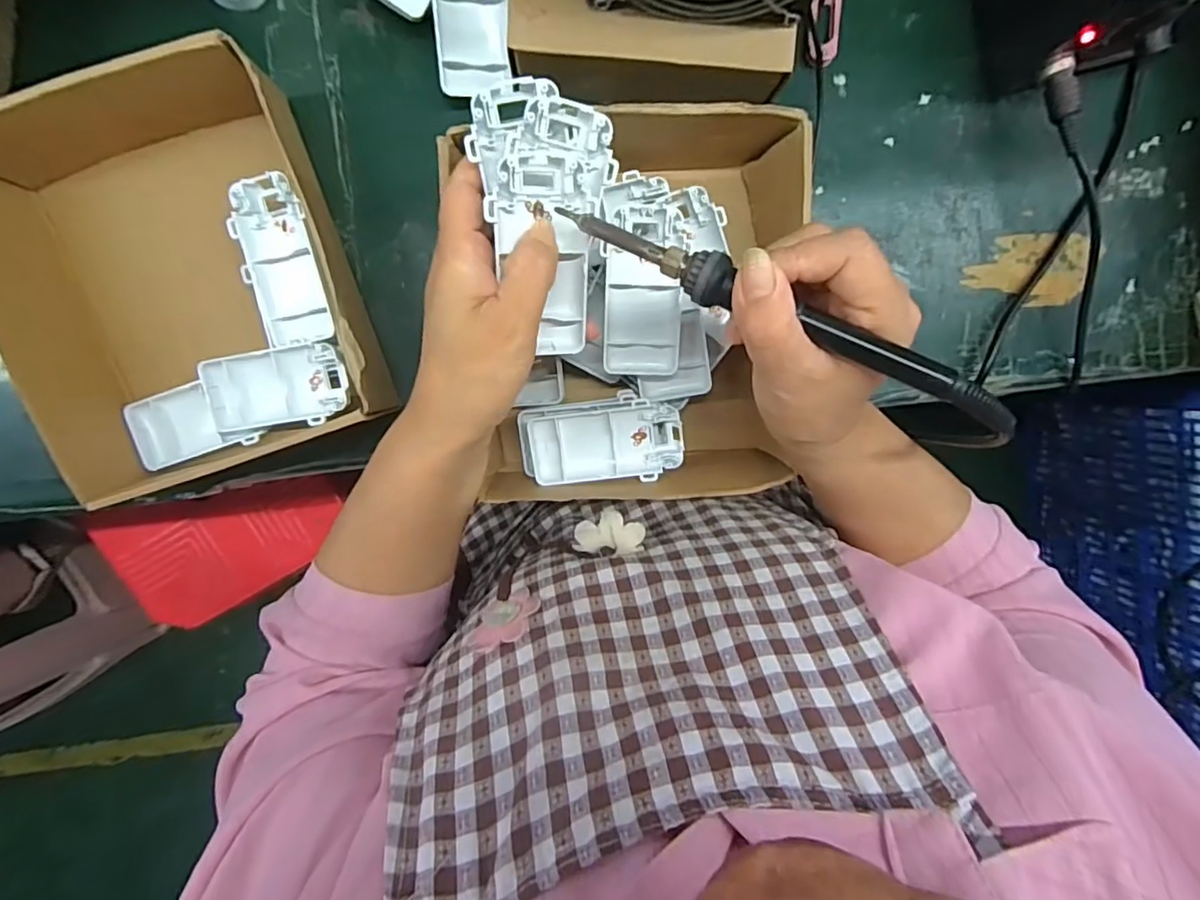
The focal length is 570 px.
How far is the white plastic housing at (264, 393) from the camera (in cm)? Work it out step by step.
Edges: (207, 397), (348, 379)
Actual span across the line of sight ≈ 8.9 cm
Apparent span = √((348 - 207)² + (397 - 379)²) = 142 px
Distance = focal length · actual span / apparent span = 570 · 8.9 / 142 = 35.7 cm
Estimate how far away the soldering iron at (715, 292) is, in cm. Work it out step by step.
Edges: (560, 207), (977, 446)
Actual span across the line of sight ≈ 20.3 cm
Apparent span = √((977 - 560)² + (446 - 207)²) = 481 px
Distance = focal length · actual span / apparent span = 570 · 20.3 / 481 = 24.1 cm
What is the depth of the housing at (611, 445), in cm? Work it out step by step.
Edges: (520, 442), (682, 434)
Actual span across the line of sight ≈ 10.2 cm
Apparent span = √((682 - 520)² + (442 - 434)²) = 162 px
Distance = focal length · actual span / apparent span = 570 · 10.2 / 162 = 35.9 cm
